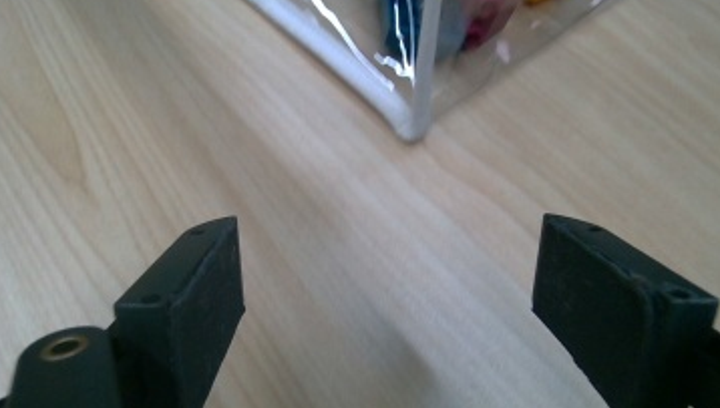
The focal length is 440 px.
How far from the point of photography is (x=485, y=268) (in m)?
0.148

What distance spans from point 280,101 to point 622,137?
0.484 feet

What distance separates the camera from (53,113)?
0.475 ft

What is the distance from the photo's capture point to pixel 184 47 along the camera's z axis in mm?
170

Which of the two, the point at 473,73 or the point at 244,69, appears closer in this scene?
the point at 244,69

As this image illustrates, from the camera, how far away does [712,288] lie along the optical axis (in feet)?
0.535

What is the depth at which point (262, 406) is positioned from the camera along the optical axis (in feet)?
0.375

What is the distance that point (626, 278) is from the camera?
0.070 meters

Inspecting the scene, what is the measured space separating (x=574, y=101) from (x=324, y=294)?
0.475 feet

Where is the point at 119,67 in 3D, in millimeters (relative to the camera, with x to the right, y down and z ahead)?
(-88, -50, 159)

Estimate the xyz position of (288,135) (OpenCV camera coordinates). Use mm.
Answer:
(-26, -25, 159)

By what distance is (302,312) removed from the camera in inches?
5.07

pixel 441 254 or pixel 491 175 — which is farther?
pixel 491 175

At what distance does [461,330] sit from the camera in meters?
0.136

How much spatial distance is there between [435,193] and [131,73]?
0.392ft

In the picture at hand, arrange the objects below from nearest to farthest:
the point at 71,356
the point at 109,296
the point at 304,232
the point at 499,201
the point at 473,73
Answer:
the point at 71,356
the point at 109,296
the point at 304,232
the point at 499,201
the point at 473,73

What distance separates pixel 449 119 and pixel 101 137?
0.128m

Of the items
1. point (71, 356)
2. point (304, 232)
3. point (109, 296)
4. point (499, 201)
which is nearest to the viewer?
point (71, 356)

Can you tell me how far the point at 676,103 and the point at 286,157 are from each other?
190 mm

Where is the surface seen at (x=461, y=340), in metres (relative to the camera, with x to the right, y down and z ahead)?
(0.031, 0.042, 0.134)

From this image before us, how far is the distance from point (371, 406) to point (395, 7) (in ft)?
0.526

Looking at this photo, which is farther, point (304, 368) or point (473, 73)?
point (473, 73)

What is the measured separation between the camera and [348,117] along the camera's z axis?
0.551 feet
